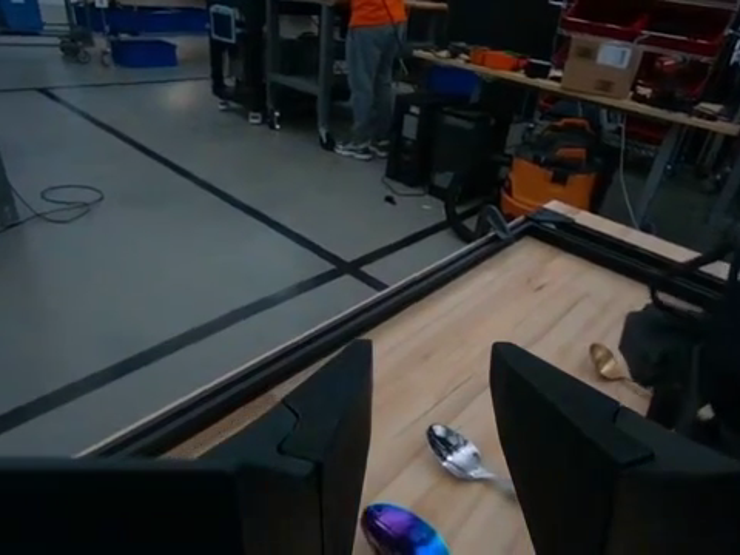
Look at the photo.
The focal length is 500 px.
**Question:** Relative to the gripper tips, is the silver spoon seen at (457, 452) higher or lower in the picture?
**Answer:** lower

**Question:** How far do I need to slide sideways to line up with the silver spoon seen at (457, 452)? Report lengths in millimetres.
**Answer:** right 36 millimetres

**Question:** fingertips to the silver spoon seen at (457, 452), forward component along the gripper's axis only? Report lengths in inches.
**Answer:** 8.4 inches

